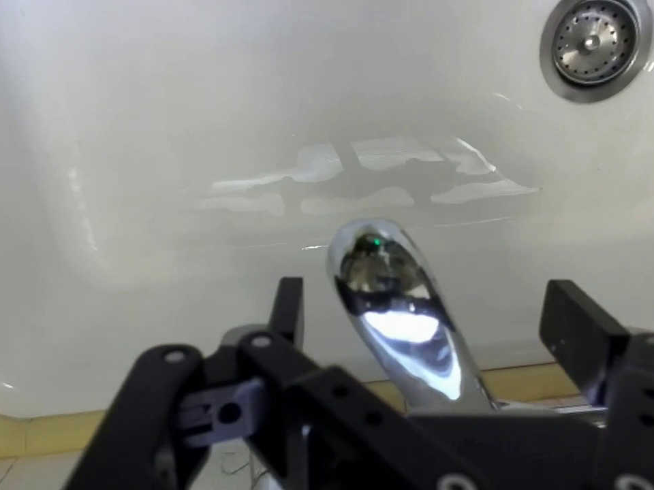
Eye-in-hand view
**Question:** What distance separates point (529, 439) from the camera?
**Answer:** About 0.089 metres.

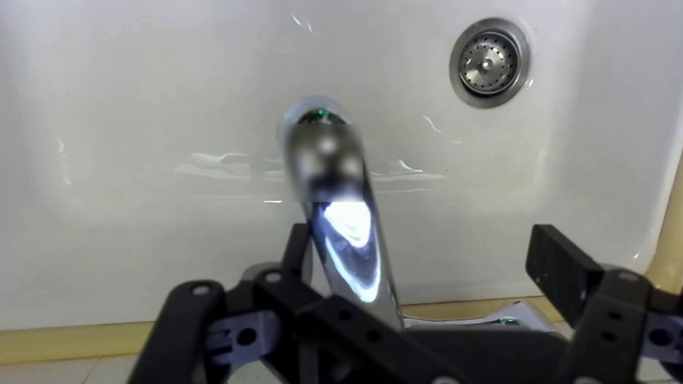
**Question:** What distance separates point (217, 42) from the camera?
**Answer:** About 0.457 metres.

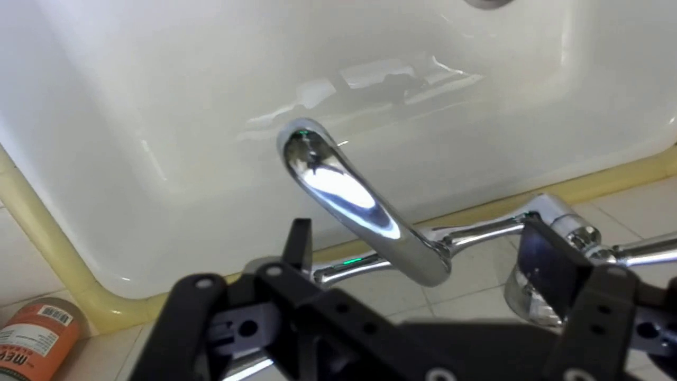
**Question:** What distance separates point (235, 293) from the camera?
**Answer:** About 0.112 metres.

